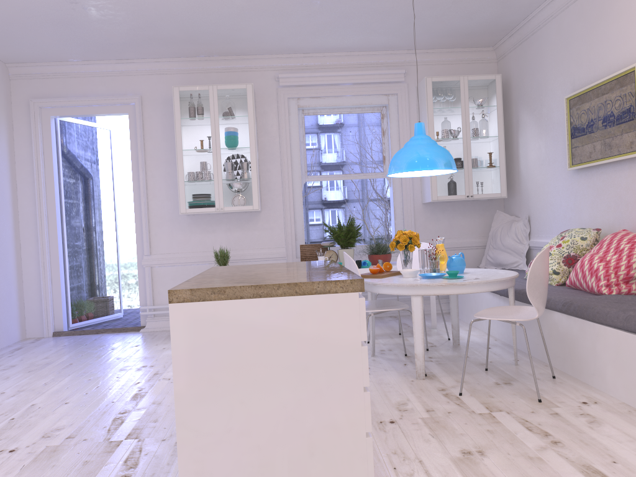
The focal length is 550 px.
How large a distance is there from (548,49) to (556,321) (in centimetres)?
273

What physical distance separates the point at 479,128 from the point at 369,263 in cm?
194

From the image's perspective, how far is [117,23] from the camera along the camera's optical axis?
4888 millimetres

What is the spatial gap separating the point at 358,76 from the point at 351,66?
0.17 meters

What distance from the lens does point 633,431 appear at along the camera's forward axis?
8.39ft

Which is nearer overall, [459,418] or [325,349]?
[325,349]

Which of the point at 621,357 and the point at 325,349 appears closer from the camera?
the point at 325,349

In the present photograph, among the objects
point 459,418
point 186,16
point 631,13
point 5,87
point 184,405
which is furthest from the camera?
point 5,87

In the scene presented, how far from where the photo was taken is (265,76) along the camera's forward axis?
6.06 m

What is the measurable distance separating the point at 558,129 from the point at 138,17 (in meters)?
3.84

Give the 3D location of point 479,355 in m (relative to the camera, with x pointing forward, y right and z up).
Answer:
(4.14, 1.21, -0.88)

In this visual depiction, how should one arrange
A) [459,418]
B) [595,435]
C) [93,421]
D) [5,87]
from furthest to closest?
[5,87], [93,421], [459,418], [595,435]

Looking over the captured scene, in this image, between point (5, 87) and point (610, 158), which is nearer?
point (610, 158)

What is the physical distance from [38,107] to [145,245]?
1.86 m

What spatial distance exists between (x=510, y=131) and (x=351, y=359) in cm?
482

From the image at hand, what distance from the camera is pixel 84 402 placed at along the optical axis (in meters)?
3.47

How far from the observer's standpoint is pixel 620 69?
4018 millimetres

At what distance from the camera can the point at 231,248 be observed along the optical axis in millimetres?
6065

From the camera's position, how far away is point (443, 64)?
6.18 metres

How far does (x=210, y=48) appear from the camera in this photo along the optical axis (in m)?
5.69

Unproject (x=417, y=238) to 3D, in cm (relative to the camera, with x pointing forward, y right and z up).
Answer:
(422, 76, 0)

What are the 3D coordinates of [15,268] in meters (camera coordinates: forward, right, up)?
(5.79, -3.18, -0.31)

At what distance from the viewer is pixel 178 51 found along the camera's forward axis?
574 centimetres
